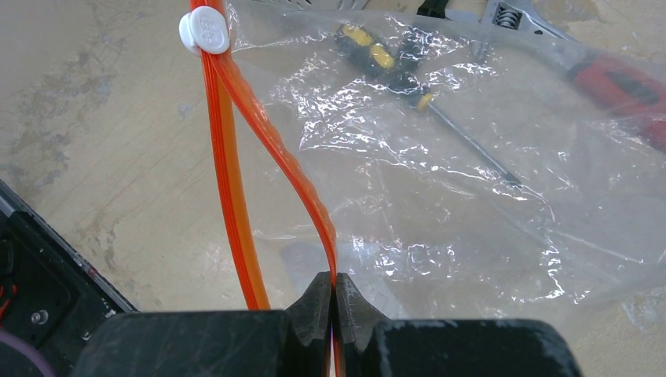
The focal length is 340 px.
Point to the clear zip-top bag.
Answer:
(471,204)

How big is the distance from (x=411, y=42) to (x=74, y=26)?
391 millimetres

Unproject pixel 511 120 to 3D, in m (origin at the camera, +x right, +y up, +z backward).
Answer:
(0.141, 0.059, -0.276)

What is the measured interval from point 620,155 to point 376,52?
0.212 meters

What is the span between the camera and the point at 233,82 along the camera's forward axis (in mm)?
119

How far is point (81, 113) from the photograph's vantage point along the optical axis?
37.2 cm

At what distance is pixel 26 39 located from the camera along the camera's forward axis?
1.340 ft

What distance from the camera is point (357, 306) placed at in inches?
3.78

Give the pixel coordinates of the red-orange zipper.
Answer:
[294,169]

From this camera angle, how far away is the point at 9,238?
13.66 inches

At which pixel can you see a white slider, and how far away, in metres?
(204, 31), 0.111 metres

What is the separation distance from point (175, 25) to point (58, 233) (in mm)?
253

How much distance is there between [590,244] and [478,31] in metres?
0.188

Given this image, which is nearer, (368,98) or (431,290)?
(431,290)

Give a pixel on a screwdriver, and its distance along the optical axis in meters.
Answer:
(393, 67), 0.303 meters

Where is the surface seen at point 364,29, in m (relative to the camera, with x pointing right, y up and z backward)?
(0.023, 0.150, -0.313)

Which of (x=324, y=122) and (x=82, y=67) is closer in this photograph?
(x=324, y=122)

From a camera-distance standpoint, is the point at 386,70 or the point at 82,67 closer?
the point at 386,70

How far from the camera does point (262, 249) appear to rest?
30.3cm

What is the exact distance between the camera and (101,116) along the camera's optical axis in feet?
1.200

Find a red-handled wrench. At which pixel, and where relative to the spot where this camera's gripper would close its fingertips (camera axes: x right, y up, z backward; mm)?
(620, 82), offset (213, 118, -105)

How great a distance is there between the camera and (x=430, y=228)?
0.276 meters
